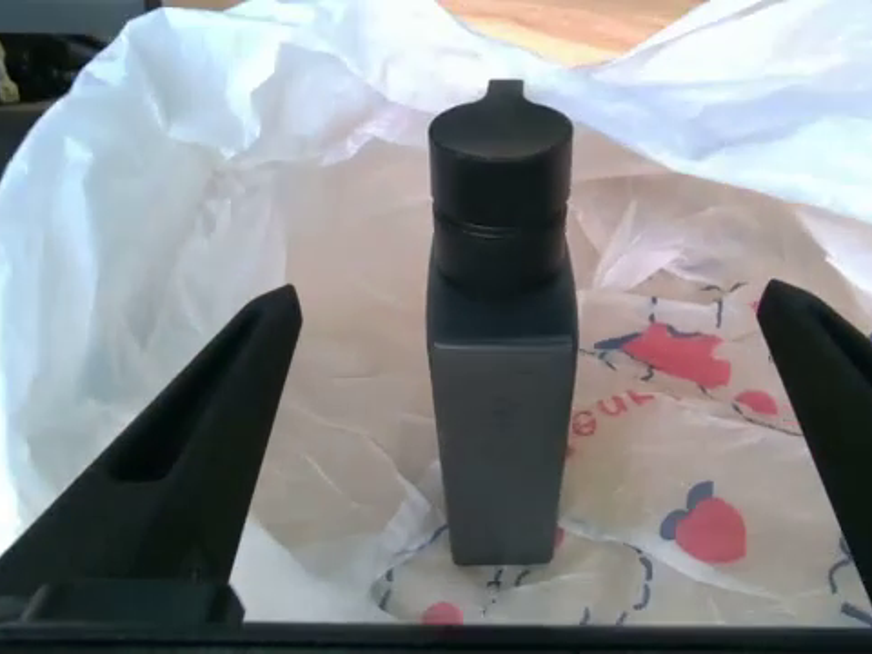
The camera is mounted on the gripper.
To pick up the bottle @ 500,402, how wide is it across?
Somewhere near 1.3 in.
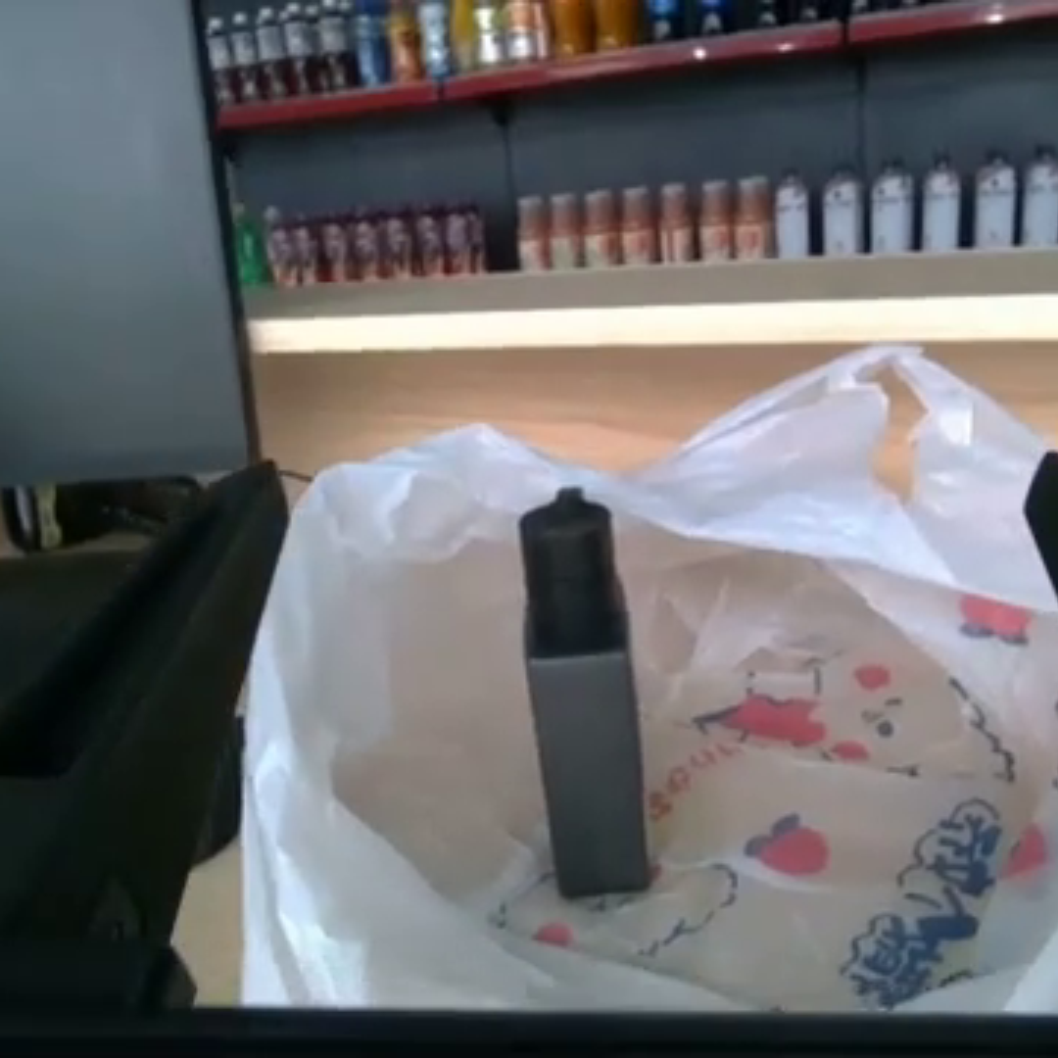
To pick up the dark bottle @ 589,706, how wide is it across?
Somewhere near 1.3 in.
